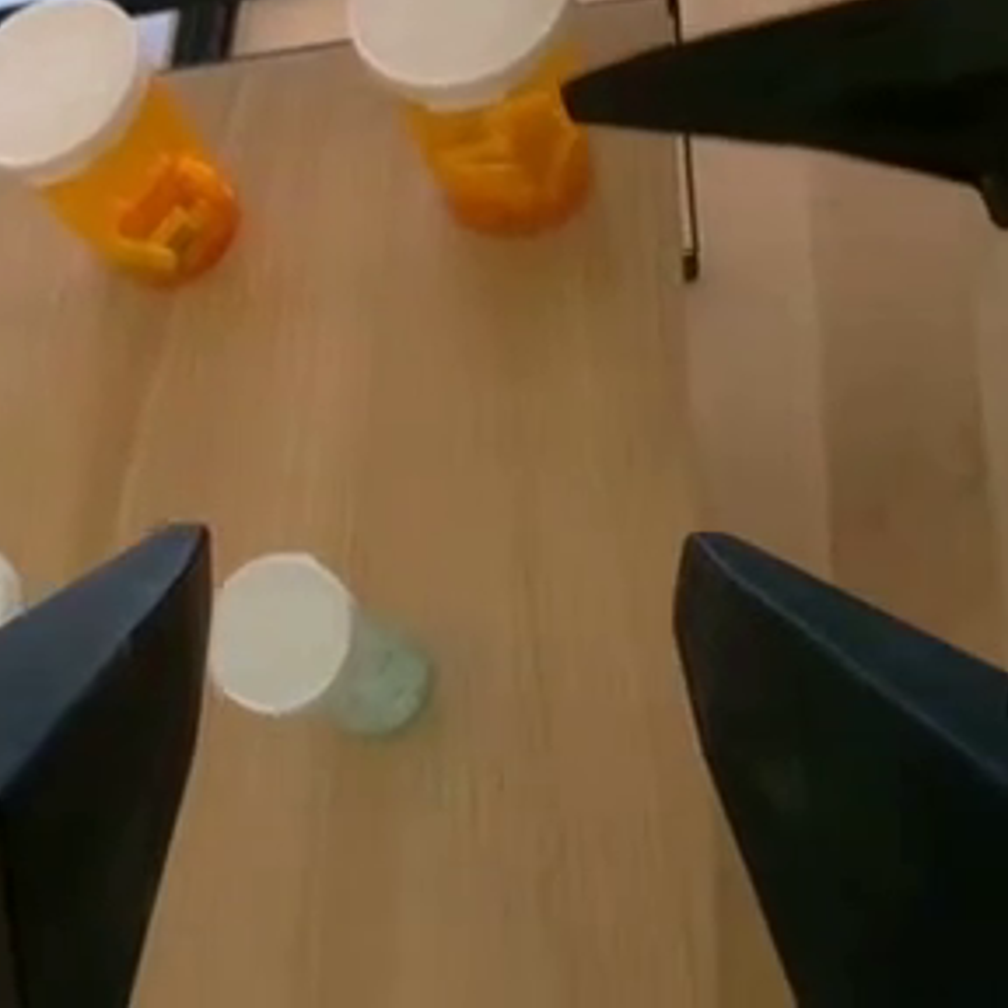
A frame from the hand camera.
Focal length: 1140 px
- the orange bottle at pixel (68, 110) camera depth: 27 cm
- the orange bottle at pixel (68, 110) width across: 4 cm
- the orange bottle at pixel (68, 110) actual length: 8 cm
